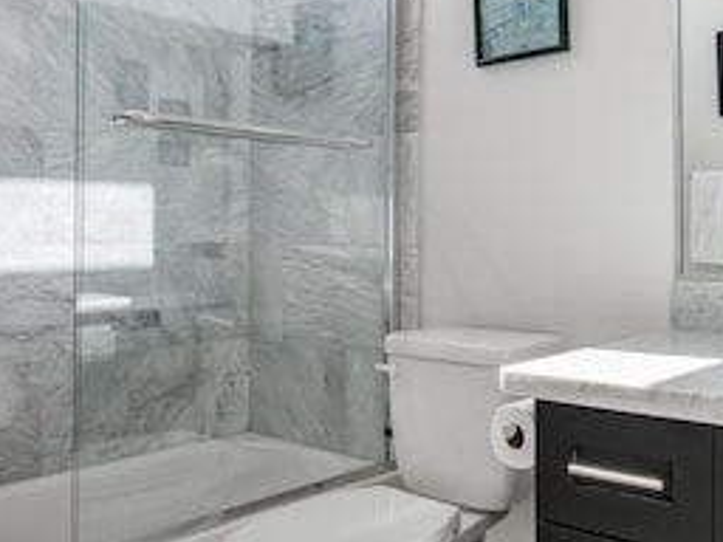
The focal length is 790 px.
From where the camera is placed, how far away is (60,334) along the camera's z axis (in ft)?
8.44

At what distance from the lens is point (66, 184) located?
250 cm

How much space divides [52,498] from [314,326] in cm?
79

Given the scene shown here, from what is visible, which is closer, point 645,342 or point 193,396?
point 645,342

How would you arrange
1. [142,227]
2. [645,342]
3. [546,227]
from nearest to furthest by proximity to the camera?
[645,342] → [546,227] → [142,227]

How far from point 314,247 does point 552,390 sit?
1.28m

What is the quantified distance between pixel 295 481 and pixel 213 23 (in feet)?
4.24

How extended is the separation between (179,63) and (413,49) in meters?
0.62

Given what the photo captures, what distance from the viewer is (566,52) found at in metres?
1.81

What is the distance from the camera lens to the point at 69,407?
260 cm

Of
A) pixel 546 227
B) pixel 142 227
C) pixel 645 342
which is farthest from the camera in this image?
pixel 142 227

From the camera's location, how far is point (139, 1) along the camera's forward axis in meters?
2.25

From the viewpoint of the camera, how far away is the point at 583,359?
1.34 meters

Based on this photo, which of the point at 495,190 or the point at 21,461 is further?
the point at 21,461

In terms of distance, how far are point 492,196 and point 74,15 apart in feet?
4.12

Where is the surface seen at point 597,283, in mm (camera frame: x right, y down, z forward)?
(551, 31, 1782)

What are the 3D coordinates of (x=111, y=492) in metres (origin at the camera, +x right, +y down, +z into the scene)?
(-0.56, 0.53, 2.17)

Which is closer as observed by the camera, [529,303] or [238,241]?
[529,303]

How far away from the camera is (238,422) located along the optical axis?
7.99 ft

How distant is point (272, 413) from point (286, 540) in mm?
842

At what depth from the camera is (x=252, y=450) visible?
2.39 meters

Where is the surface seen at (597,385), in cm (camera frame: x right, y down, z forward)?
(36, 17, 116)

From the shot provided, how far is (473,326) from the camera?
2.08m
